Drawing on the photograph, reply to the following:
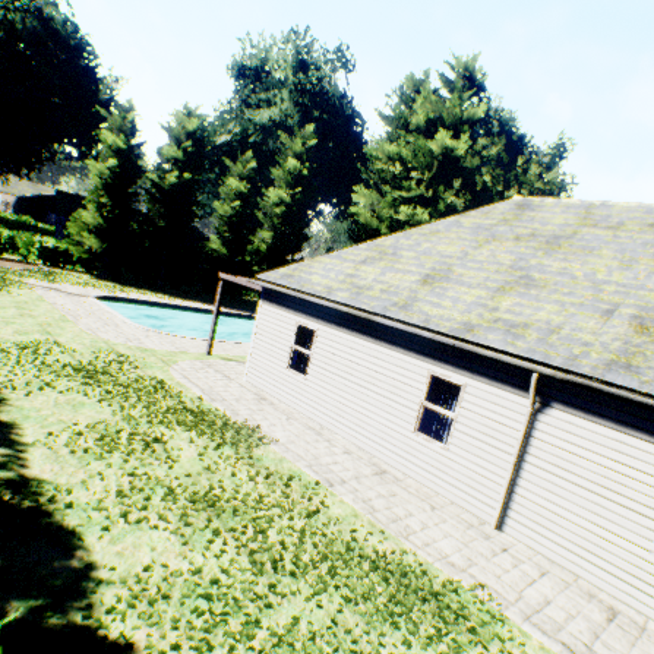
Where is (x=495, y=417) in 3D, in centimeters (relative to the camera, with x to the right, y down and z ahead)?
(343, 185, 921)

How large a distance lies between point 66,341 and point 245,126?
123ft

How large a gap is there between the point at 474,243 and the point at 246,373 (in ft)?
27.4

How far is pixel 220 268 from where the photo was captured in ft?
131

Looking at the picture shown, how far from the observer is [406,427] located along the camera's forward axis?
1082cm

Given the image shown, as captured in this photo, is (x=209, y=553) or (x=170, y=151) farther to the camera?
(x=170, y=151)

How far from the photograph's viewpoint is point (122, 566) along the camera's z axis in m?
5.77

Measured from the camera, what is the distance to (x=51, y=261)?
3526 centimetres

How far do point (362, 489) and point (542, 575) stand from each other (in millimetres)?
3598

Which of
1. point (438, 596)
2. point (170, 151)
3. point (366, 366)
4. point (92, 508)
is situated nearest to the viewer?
point (438, 596)

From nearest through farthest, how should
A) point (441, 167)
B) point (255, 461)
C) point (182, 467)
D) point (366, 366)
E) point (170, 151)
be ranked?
1. point (182, 467)
2. point (255, 461)
3. point (366, 366)
4. point (170, 151)
5. point (441, 167)

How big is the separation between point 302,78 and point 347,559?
50490 mm

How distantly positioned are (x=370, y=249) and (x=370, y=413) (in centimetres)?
554

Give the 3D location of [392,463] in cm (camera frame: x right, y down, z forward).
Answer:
(160, 328, 1099)

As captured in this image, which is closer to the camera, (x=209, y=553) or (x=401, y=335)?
(x=209, y=553)

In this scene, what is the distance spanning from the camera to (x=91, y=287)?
96.6ft

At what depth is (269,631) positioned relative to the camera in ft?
17.0

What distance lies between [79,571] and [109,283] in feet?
102

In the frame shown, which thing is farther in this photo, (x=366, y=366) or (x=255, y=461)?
(x=366, y=366)

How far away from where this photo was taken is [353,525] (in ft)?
25.9

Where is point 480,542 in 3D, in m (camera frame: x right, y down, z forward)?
(2.84, 3.97, 8.25)

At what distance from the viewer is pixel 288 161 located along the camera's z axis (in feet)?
140

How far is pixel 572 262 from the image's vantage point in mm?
10833
